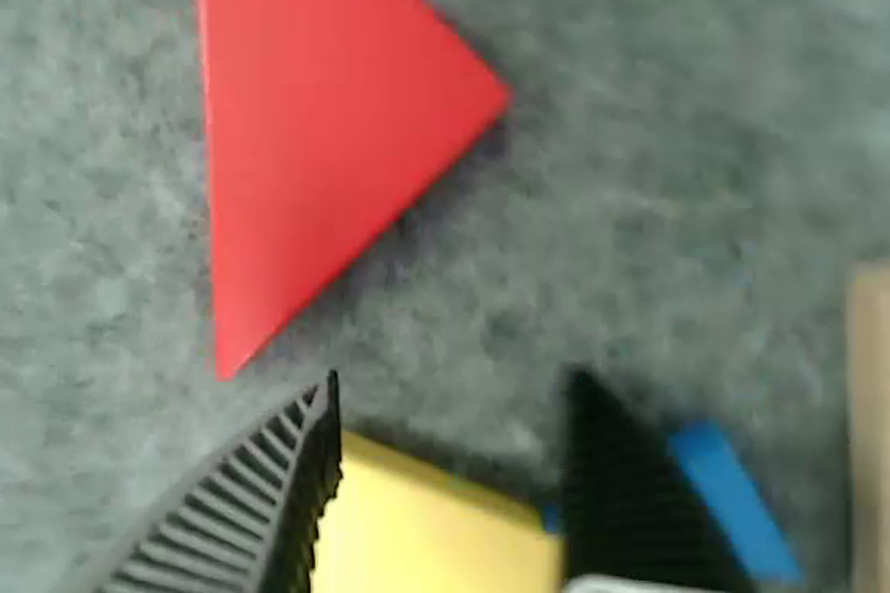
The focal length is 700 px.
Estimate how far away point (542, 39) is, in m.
0.106
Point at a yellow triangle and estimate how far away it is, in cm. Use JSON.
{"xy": [424, 564], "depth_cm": 12.4}
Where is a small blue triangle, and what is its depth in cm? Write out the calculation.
Location: (735, 502)
Edges: (686, 424), (783, 581)
Apparent size = √((783 - 686)² + (581 - 424)²) = 185 px
Actual size ≈ 2.9 cm
Distance from the camera = focal length × actual size / apparent size = 700 × 2.9 / 185 = 11.0 cm
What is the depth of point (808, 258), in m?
0.112
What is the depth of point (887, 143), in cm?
10.8
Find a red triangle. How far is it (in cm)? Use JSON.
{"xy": [317, 107], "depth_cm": 10.0}
